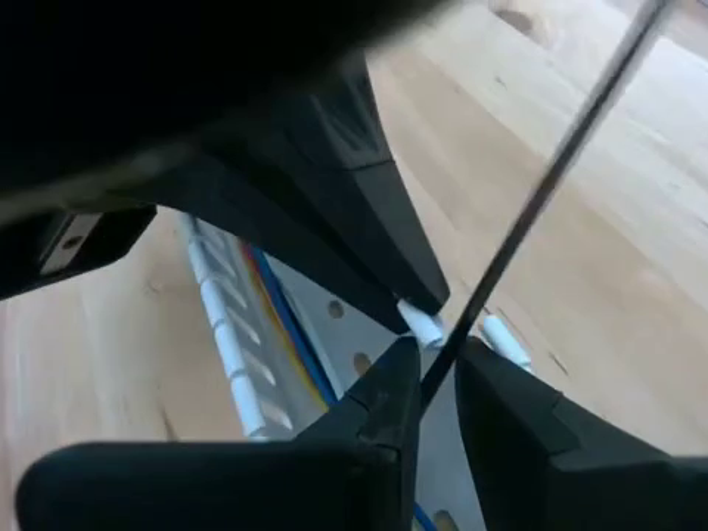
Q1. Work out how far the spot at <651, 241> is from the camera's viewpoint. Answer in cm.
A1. 14.1cm

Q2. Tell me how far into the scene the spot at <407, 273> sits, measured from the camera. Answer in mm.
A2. 104mm

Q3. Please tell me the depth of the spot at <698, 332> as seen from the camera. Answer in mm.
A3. 124mm

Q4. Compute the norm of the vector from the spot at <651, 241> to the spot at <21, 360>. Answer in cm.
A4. 20.8cm

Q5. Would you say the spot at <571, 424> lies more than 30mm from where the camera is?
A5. yes

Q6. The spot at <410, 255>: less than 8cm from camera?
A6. no

